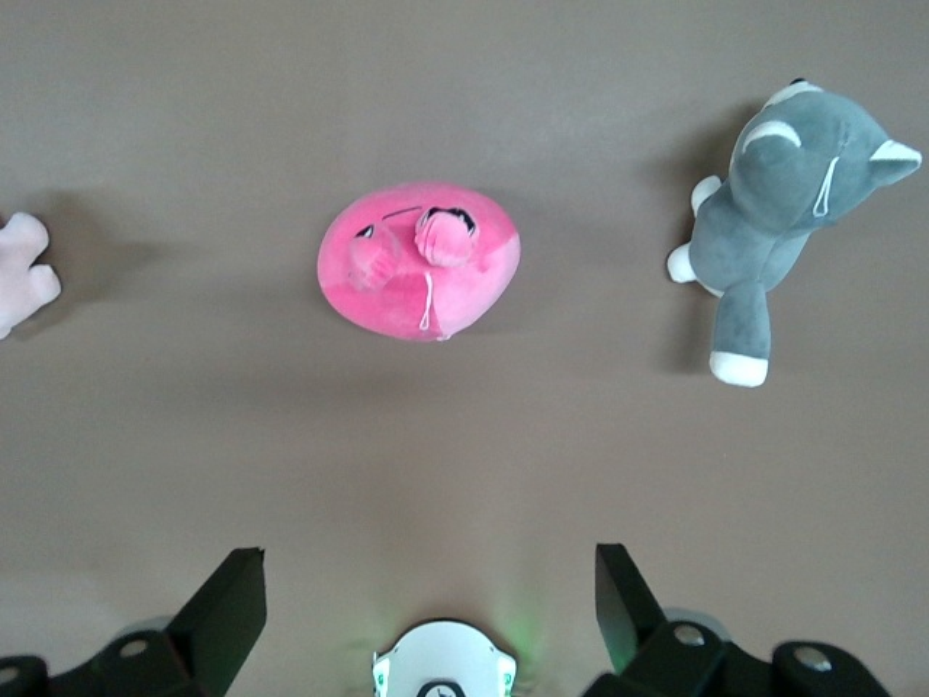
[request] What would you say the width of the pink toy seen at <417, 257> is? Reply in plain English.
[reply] The width across the pink toy seen at <417, 257> works out to 0.168 m.
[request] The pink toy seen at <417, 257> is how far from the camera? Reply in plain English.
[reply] The pink toy seen at <417, 257> sits 0.457 m from the camera.
